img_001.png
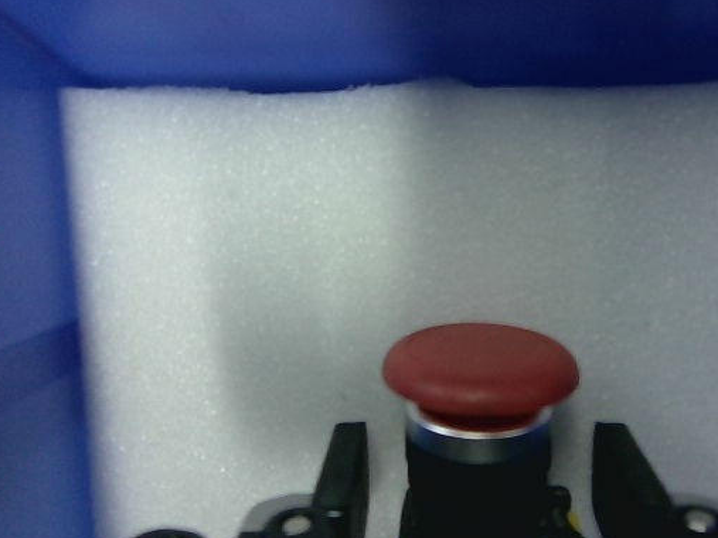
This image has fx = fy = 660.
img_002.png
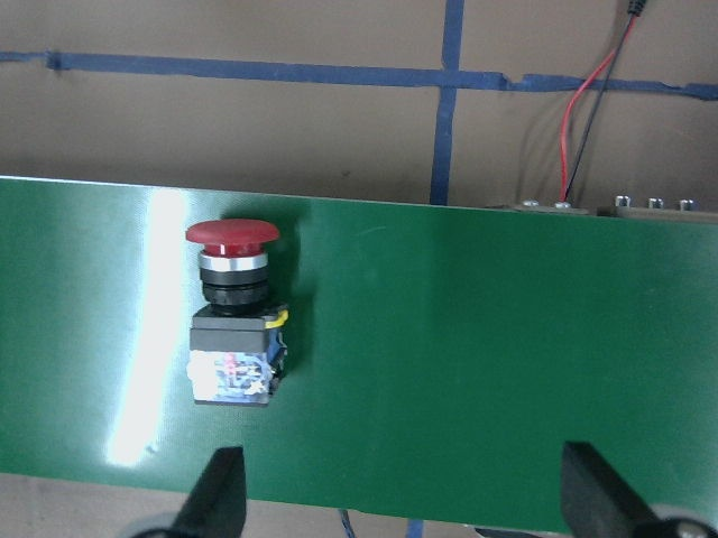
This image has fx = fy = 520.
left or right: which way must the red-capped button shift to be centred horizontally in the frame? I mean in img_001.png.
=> Left
